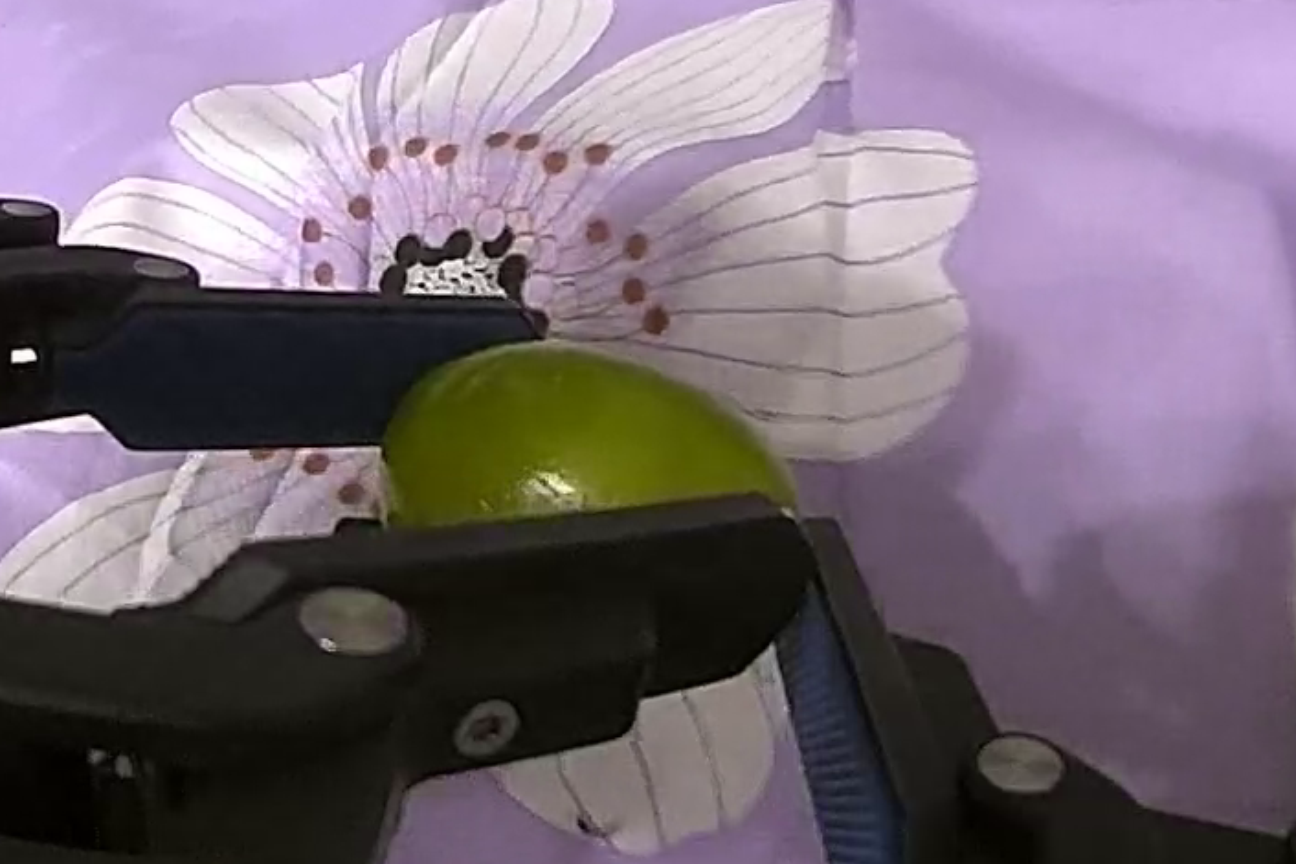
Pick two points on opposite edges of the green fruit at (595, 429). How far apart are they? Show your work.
Actual size ≈ 3.8 cm
Edges: (384, 439), (746, 422)
Size in pixels = √((746 − 384)² + (439 − 422)²) = 362 px
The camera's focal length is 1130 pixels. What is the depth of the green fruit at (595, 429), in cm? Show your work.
Depth = focal length × actual size ÷ size in pixels = 1130 × 3.8 ÷ 362 = 11.9 cm
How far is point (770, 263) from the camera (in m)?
0.232
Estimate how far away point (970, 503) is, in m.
0.196
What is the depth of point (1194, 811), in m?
0.139
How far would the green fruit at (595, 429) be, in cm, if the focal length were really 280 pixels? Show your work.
Depth = focal length × actual size ÷ size in pixels = 280 × 3.8 ÷ 362 = 2.9 cm
